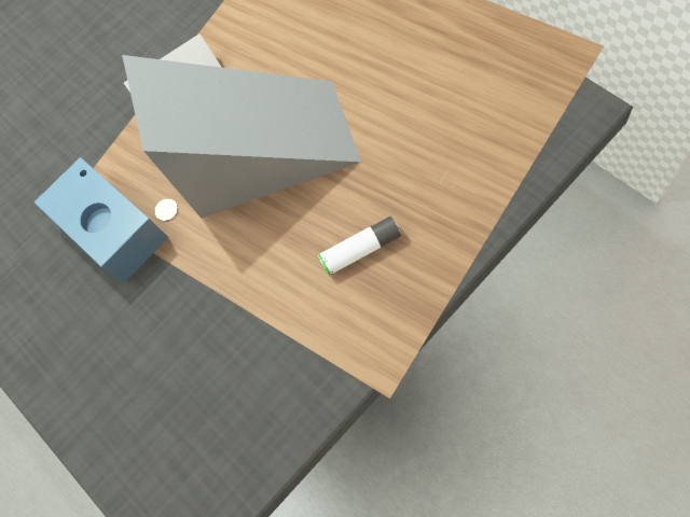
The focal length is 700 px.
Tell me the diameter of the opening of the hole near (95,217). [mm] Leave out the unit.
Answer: 26
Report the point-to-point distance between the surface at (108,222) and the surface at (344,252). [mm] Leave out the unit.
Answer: 195
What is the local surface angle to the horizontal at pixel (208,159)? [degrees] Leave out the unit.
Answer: 89
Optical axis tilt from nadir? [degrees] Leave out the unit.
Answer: 22
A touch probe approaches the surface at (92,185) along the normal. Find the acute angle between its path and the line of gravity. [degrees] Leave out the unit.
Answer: 0
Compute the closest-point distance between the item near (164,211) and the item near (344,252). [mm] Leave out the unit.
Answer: 134
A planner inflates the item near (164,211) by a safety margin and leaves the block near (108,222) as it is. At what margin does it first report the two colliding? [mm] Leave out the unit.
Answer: 6
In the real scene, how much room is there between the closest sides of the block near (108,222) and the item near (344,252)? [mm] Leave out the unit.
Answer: 133
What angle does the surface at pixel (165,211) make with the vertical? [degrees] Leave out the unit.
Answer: 90
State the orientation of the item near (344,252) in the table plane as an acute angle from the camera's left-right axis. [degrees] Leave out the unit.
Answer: 27
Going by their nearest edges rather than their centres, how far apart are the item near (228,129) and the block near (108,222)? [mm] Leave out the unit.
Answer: 31
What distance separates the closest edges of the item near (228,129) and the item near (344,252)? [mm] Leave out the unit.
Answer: 61
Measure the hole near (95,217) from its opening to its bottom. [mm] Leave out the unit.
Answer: 11
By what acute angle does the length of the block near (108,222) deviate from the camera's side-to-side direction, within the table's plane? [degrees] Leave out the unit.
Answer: 42
